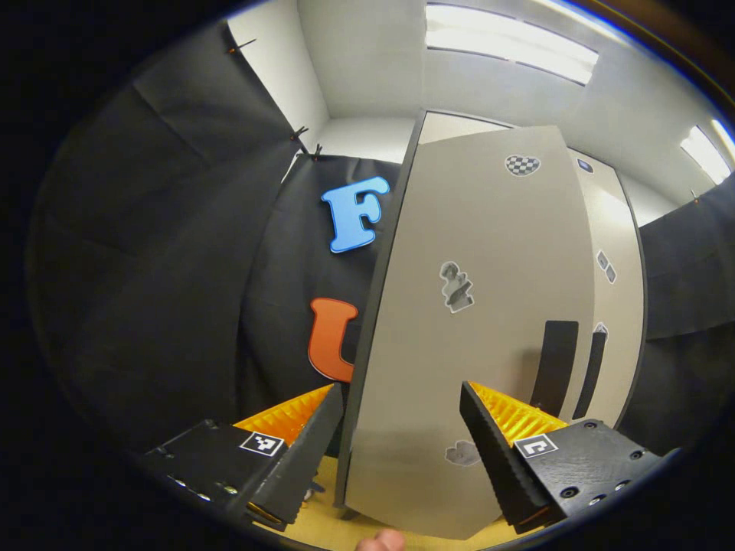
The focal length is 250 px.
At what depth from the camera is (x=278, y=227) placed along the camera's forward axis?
2.984 feet

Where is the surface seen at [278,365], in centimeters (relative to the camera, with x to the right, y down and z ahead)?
(-32.8, 35.3, 77.5)

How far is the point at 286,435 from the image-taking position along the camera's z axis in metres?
0.081

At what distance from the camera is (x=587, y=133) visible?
957 millimetres

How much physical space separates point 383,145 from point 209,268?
145.0 centimetres

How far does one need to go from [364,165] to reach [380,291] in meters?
0.960

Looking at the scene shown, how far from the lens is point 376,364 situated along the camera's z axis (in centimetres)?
28.1

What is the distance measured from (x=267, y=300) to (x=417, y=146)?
0.726 metres

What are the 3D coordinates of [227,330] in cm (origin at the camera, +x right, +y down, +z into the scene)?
(-49.3, 20.7, 73.2)

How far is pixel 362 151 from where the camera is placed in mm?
1522

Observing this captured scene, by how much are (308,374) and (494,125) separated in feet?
3.294

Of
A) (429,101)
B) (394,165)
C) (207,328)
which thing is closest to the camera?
(207,328)

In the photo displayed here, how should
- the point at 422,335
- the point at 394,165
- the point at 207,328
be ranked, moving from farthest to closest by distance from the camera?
1. the point at 394,165
2. the point at 207,328
3. the point at 422,335

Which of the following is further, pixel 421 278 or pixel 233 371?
pixel 233 371

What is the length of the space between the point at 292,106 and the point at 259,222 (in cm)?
112.0

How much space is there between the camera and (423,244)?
29.9 centimetres

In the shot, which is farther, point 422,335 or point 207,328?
point 207,328

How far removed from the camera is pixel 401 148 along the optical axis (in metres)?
1.477

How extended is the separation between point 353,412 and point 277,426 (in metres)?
0.225

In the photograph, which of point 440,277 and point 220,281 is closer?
point 440,277

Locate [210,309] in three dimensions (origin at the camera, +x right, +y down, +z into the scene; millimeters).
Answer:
(-517, 120, 674)

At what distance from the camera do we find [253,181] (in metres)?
0.789

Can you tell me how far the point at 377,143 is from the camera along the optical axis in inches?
59.99
